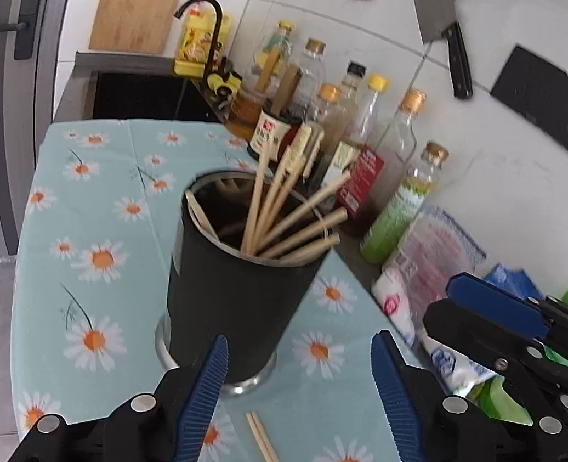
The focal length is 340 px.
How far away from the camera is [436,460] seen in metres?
0.057

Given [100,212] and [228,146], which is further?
[228,146]

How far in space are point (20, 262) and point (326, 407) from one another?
36.7 cm

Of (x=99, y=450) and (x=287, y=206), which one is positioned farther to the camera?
(x=287, y=206)

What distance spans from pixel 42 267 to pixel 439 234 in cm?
45.8

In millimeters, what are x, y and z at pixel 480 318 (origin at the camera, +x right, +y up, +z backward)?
(79, -34, -116)

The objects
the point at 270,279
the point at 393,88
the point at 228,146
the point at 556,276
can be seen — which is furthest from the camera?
the point at 228,146

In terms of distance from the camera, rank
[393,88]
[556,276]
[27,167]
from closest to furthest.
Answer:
1. [556,276]
2. [393,88]
3. [27,167]

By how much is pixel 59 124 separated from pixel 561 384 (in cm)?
75.5

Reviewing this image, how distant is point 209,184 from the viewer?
24.1 centimetres

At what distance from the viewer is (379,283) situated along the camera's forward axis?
0.440 m

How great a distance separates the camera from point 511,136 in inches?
14.08

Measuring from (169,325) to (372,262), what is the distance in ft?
1.111

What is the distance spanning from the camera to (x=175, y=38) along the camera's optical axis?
947 mm

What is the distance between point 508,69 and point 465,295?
0.370 meters

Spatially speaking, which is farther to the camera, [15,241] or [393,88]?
[15,241]

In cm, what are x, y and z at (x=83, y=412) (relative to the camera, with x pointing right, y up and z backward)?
(-16.7, -14.4, -21.3)

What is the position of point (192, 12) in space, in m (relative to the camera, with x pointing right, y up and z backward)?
(-0.297, 0.694, -0.884)

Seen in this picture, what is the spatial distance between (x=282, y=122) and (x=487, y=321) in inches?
21.40

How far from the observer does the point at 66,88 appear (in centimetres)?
68.5

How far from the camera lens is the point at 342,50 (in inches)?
24.18

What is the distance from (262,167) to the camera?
25.3 centimetres

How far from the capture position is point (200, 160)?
586 mm
